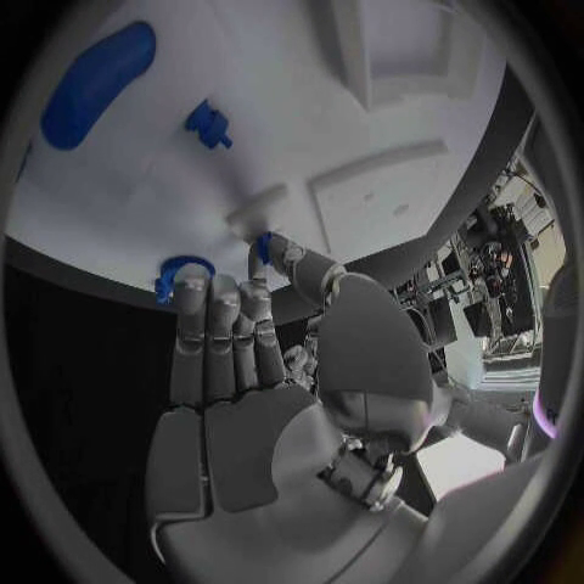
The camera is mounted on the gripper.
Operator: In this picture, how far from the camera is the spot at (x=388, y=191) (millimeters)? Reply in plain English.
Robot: 109 millimetres, roughly.
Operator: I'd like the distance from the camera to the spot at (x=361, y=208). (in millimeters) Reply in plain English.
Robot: I'd say 127 millimetres.
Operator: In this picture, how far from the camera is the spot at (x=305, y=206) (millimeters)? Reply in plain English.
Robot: Approximately 126 millimetres.
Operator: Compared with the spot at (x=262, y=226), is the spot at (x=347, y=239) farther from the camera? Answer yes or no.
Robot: Yes
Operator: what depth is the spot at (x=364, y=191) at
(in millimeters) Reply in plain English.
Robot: Its depth is about 108 millimetres.
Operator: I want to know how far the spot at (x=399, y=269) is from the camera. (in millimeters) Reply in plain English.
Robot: Around 359 millimetres.
